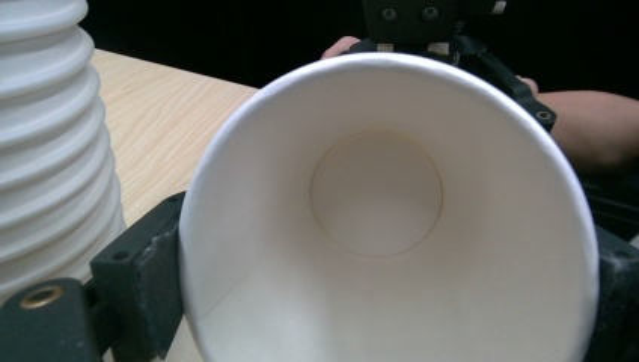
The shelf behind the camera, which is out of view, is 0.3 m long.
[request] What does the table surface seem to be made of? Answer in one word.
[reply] Wood
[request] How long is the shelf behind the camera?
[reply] The shelf behind the camera is 0.3 m long.
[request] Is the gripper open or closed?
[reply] The gripper is open, with its jaws spread apart on either side of the cup.
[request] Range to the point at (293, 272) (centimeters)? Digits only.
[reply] 9.6
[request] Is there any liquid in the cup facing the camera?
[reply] No, it's empty.
